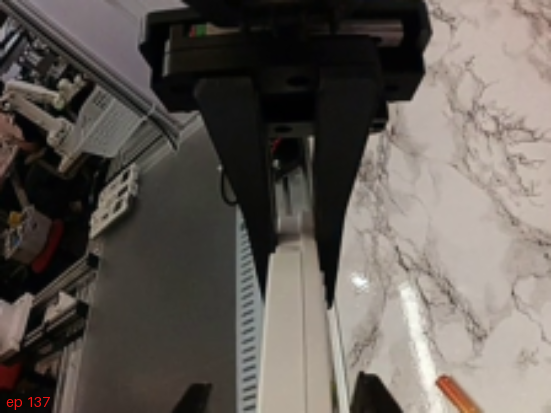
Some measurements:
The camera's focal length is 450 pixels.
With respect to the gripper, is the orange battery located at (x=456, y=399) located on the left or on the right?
Should be right.
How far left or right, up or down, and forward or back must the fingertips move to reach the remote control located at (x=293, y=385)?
0.2 cm to the right, 1.1 cm up and 0.4 cm back to get there.
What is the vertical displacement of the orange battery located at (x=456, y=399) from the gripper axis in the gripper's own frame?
Roughly 17.6 cm down.
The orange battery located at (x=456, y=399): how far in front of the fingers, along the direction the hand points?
Still 11.2 cm.
